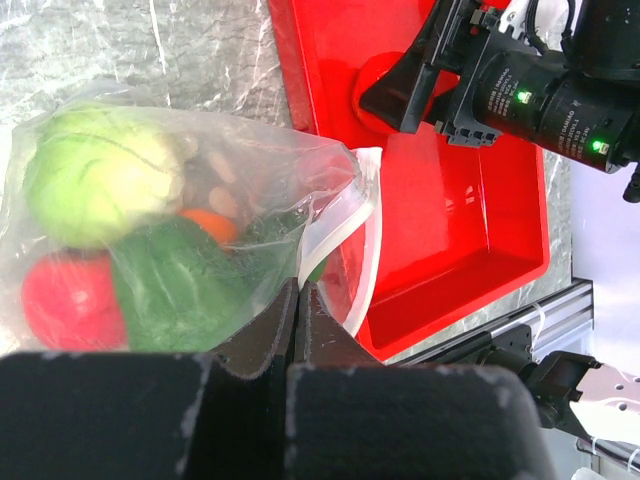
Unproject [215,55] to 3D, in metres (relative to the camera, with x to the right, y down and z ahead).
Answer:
(-0.089, -0.162, 0.336)

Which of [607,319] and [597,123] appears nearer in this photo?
[597,123]

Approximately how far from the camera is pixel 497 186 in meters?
0.494

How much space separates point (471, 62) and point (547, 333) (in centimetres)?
52.1

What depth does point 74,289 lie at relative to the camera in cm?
25.1

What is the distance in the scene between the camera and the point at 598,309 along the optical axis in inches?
27.04

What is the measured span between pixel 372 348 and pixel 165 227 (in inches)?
8.08

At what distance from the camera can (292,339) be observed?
9.5 cm

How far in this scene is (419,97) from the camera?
298 millimetres

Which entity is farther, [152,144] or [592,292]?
[592,292]

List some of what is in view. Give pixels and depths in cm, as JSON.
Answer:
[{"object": "red fruit", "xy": [62, 300], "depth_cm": 24.9}, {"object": "light green cabbage", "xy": [95, 174], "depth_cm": 25.0}, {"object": "whitish zipper", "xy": [339, 223], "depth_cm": 15.8}, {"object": "dark green vegetable", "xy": [175, 286], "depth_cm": 24.7}]

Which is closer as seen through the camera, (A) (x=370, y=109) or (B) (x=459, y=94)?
(B) (x=459, y=94)

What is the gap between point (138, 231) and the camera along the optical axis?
0.259 metres

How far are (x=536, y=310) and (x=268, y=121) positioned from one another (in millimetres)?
508

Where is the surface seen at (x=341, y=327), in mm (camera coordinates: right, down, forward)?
(6, 21, 97)

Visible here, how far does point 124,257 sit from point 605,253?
729mm

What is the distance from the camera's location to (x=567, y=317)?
2.160 feet

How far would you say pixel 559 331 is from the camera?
25.61 inches
